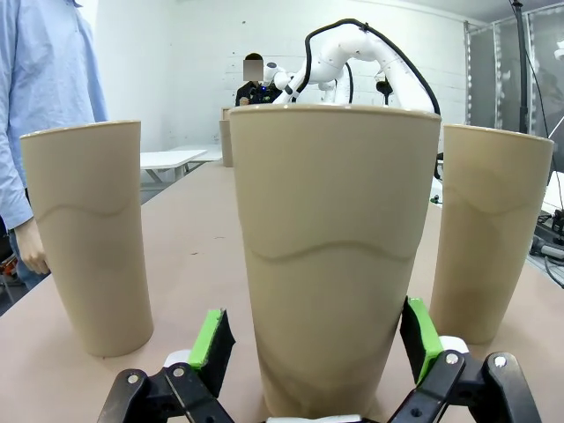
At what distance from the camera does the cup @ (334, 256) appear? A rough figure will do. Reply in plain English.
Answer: The cup @ (334, 256) sits 0.10 metres from the camera.
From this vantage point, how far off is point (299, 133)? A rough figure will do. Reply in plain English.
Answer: The photo places point (299, 133) at a depth of 0.09 metres.
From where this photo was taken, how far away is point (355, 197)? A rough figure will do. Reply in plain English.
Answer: Point (355, 197) appears at a camera distance of 0.09 metres.
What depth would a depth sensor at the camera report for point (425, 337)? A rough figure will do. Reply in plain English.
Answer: Point (425, 337) is at a depth of 0.10 metres.
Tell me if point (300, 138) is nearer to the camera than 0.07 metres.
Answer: No.
